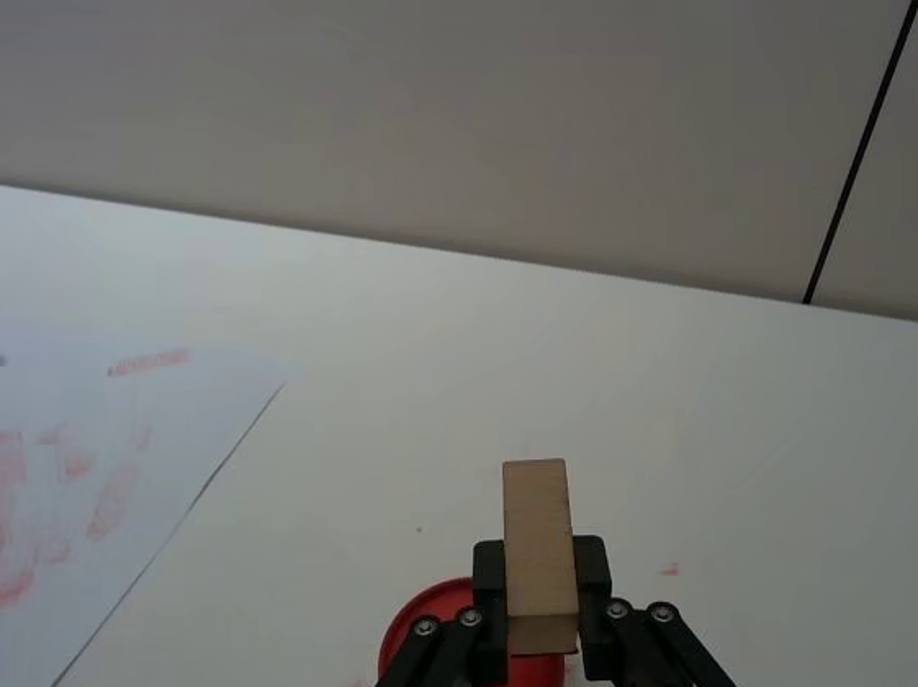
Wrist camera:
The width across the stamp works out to 17 mm.
